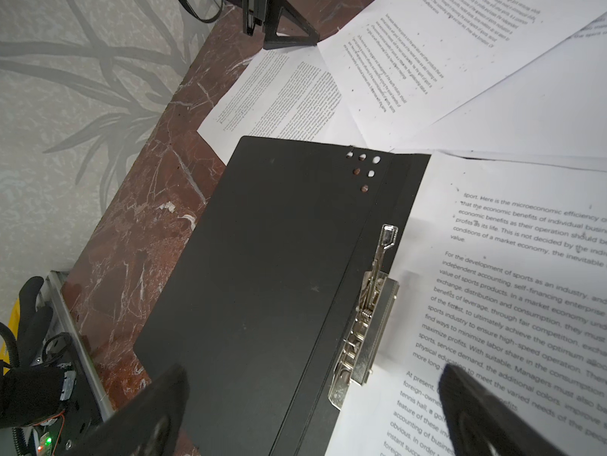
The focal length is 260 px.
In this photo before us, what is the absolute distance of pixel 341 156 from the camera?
27.2 centimetres

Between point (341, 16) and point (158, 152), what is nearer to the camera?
point (341, 16)

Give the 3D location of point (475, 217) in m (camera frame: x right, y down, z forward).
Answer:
(0.125, -0.007, 0.182)

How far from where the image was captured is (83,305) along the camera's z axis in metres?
0.452

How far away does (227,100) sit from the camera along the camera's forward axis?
0.448 metres

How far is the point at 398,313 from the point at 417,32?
281 millimetres

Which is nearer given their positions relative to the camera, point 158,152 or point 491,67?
point 491,67

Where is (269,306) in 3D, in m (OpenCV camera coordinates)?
(-0.032, 0.072, 0.253)

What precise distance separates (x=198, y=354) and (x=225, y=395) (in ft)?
0.185

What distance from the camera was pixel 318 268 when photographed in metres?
0.240

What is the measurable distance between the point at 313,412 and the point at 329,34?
426mm

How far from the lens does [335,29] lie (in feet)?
1.191

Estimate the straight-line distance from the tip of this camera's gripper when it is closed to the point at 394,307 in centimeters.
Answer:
11.8

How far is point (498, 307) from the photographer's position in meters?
0.160

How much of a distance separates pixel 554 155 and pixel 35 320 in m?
0.735

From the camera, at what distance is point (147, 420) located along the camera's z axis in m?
0.073

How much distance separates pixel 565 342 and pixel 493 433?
123 mm

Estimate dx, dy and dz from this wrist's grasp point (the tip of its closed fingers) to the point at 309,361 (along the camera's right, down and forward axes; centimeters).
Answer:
(0.4, 5.3, 11.9)

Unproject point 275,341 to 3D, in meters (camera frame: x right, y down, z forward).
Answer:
(-0.025, 0.097, 0.236)

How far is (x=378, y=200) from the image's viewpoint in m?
0.232

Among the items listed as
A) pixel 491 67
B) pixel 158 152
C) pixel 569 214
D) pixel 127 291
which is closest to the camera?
pixel 569 214

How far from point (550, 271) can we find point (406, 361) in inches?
4.05

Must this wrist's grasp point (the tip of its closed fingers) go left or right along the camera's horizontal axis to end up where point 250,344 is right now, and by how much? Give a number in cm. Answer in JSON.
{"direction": "left", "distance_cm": 5.3}

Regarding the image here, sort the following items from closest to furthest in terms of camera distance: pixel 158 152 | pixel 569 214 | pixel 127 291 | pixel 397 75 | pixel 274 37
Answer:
pixel 569 214
pixel 397 75
pixel 274 37
pixel 127 291
pixel 158 152

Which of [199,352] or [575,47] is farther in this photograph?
[199,352]

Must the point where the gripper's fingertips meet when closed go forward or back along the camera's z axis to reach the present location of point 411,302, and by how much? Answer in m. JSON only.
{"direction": "forward", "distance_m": 0.092}

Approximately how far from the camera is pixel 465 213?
186 millimetres
